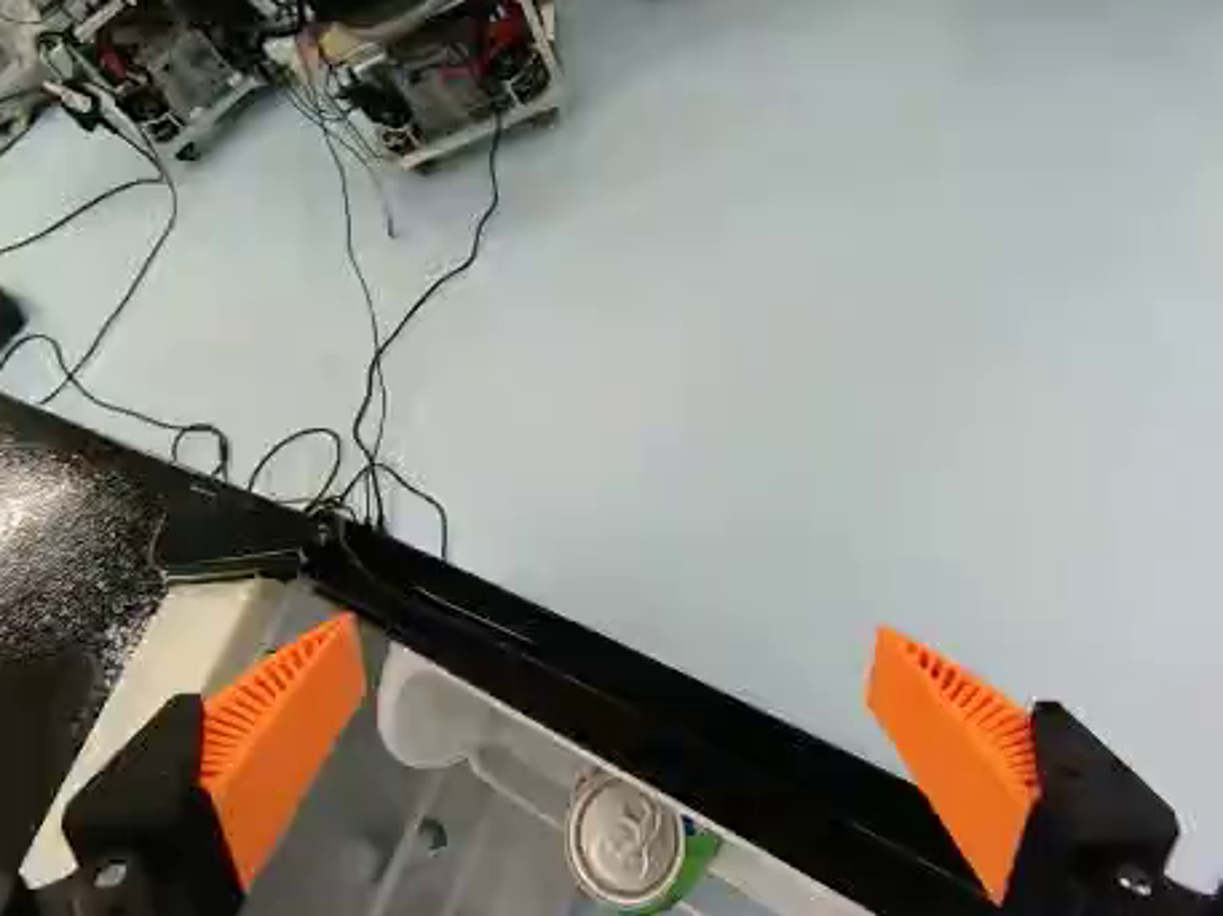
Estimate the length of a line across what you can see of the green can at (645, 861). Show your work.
True size ≈ 5.9 cm
Endpoints: (566, 815), (689, 887)
Apparent size = √((689 - 566)² + (887 - 815)²) = 143 px
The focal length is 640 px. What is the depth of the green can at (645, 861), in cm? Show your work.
Depth = focal length · true size / apparent size = 640 · 5.9 / 143 = 26.4 cm
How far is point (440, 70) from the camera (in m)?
1.398
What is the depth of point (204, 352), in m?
1.628
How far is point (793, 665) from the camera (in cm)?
98.2
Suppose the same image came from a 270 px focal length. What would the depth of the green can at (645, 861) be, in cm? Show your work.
Depth = focal length · true size / apparent size = 270 · 5.9 / 143 = 11.1 cm
